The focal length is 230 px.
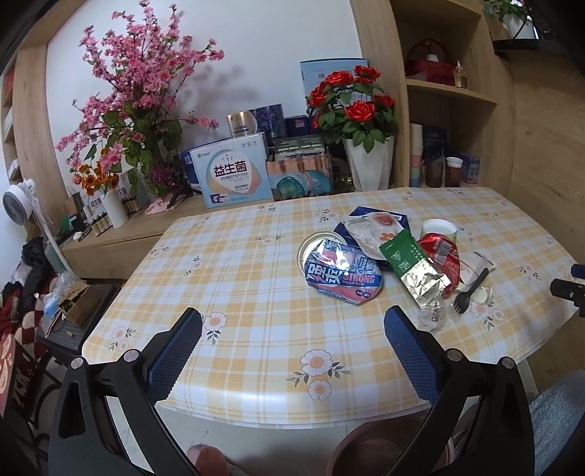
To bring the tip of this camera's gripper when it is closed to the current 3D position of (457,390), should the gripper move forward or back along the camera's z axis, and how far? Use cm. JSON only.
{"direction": "back", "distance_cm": 8.4}

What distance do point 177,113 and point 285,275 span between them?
996mm

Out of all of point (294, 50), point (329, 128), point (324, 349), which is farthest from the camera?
point (294, 50)

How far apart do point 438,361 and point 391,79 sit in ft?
2.479

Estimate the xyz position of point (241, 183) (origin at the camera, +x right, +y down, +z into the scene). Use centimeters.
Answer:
(-17.6, -21.3, 76.5)

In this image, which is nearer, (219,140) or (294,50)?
(294,50)

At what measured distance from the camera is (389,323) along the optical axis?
105 millimetres

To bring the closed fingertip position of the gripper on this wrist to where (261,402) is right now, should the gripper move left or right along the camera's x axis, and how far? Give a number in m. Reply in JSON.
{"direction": "left", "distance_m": 0.035}

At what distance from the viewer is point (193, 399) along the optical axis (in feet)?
0.738

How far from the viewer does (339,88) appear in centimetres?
50.3

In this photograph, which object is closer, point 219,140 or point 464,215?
point 464,215

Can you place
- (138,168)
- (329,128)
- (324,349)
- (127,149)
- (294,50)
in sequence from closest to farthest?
(324,349) < (329,128) < (294,50) < (127,149) < (138,168)

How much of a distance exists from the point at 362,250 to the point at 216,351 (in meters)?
0.269

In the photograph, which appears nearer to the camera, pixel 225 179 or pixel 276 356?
pixel 276 356

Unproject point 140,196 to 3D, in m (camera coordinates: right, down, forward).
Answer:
(-0.829, -0.260, 1.021)

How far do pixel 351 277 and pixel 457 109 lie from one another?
98.5cm

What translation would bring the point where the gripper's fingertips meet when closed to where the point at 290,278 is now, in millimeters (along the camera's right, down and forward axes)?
(0, 26, 261)

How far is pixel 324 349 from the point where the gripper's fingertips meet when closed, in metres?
0.175

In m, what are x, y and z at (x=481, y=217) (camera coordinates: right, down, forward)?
(0.517, -0.070, 0.446)

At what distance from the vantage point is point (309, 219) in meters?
0.556

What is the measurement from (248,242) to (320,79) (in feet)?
2.305

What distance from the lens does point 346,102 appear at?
0.497 meters

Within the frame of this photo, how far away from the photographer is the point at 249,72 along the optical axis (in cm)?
76.3

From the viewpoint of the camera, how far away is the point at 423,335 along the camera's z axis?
80 millimetres

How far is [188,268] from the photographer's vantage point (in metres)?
0.461

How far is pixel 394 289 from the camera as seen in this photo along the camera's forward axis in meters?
0.327

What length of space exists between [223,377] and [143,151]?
1001mm
